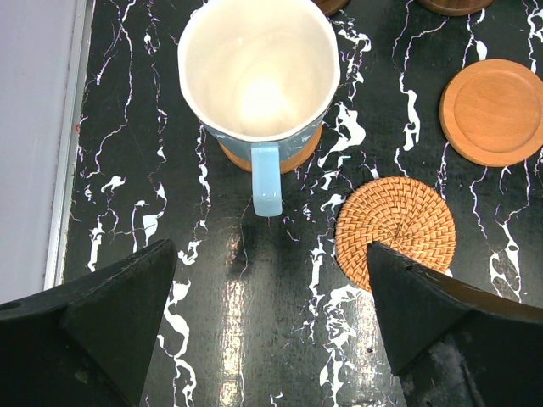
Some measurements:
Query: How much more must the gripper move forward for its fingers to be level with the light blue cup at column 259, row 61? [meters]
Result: around 0.146 m
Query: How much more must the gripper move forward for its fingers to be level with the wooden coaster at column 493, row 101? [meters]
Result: around 0.162 m
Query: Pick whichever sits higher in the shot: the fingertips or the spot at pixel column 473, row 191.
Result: the spot at pixel column 473, row 191
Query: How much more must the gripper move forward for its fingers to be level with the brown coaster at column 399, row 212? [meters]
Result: around 0.089 m
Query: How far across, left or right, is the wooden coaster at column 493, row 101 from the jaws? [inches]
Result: right by 7.2 in
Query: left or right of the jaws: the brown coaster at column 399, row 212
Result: right
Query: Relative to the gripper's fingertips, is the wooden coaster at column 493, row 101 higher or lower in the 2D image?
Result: higher
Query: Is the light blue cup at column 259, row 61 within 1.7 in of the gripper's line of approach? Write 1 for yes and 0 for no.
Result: 1
